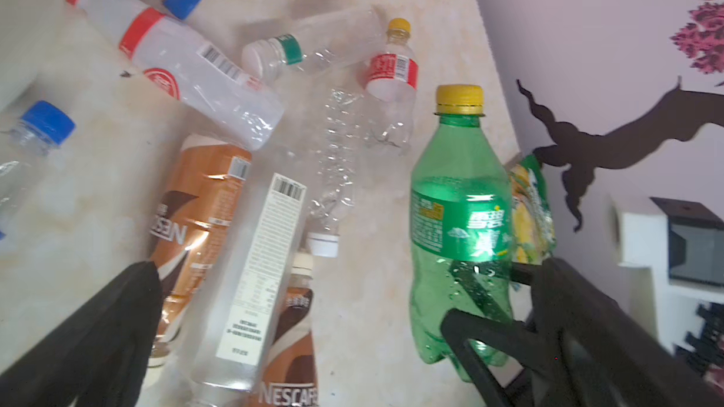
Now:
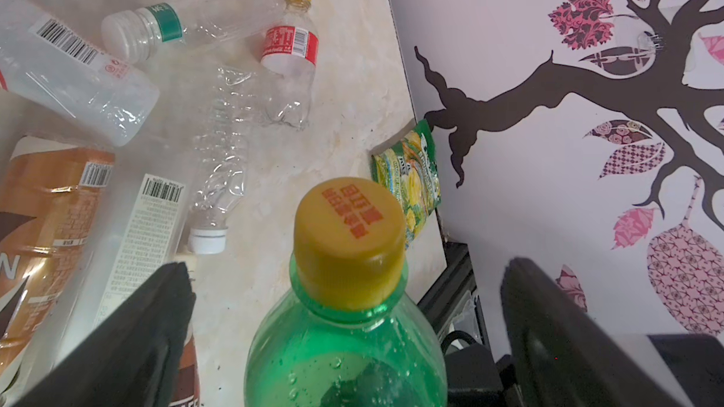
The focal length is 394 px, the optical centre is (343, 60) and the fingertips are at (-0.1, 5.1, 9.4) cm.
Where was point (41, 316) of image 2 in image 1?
[198, 281]
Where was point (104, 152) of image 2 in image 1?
[245, 151]
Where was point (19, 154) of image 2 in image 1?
[187, 147]
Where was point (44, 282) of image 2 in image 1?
[202, 252]
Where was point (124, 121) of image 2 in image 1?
[259, 128]
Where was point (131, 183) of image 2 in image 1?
[263, 184]
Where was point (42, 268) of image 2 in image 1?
[201, 240]
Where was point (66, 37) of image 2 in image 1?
[220, 59]
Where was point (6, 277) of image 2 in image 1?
[177, 243]
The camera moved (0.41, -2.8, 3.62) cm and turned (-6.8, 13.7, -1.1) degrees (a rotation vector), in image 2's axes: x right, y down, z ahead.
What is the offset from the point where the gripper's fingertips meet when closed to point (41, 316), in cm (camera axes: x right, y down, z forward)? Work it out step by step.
Match in image 1: (198, 281)
Lens distortion: small
Corrected for the turn = (198, 281) rotated by (6.8, -13.7, 1.1) degrees = (87, 242)
Shift in y = 242 - 316 = -74 px
Pixels from centre = 242 - 60 = 182 px
Depth = (focal length × move down - pixels from centre × move ahead) / shift = (394 × (-2.8) - 182 × 3.62) / (-74) = (-1103.2 - 658.84) / (-74) = -1762.04 / (-74) = 23.8 cm
Right of the camera ≈ -18.3 cm
Down from the camera ≈ 14.5 cm
Offset = (right, down, depth) - fingertips = (-18.3, 14.5, 23.8) - (-0.1, 5.1, 9.4) = (-18.2, 9.4, 14.4) cm
Between the fingers? no
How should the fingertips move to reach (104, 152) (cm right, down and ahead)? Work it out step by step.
Match in image 1: (245, 151)
Lens distortion: small
Corrected for the turn = (245, 151) rotated by (6.8, -13.7, 1.1) degrees = (138, 106)
Shift in y = 106 - 152 = -46 px
Pixels from centre = 106 - 60 = 46 px
Depth = (focal length × move down - pixels from centre × move ahead) / shift = (394 × (-2.8) - 46 × 3.62) / (-46) = (-1103.2 - 166.52) / (-46) = -1269.72 / (-46) = 27.6 cm
Right of the camera ≈ -16.8 cm
Down from the camera ≈ 6.1 cm
Offset = (right, down, depth) - fingertips = (-16.8, 6.1, 27.6) - (-0.1, 5.1, 9.4) = (-16.7, 1.0, 18.2) cm
Between the fingers? no
